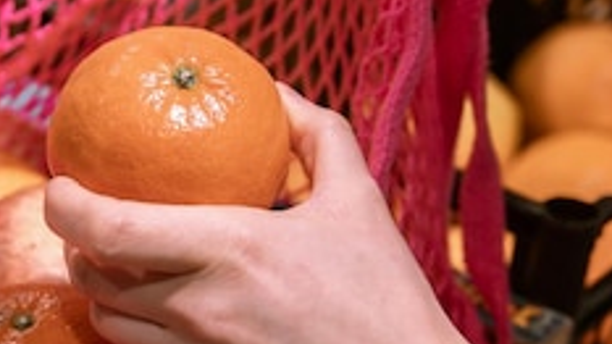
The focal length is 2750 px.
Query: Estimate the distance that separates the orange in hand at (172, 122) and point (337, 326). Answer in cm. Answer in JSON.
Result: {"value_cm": 9.5}
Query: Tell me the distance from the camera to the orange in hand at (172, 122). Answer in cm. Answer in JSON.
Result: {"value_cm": 89.8}
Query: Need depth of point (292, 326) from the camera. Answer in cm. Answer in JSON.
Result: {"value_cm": 84.9}
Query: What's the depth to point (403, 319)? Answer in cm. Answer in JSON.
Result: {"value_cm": 85.6}
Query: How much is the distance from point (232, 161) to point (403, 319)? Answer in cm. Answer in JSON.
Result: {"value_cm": 8.5}
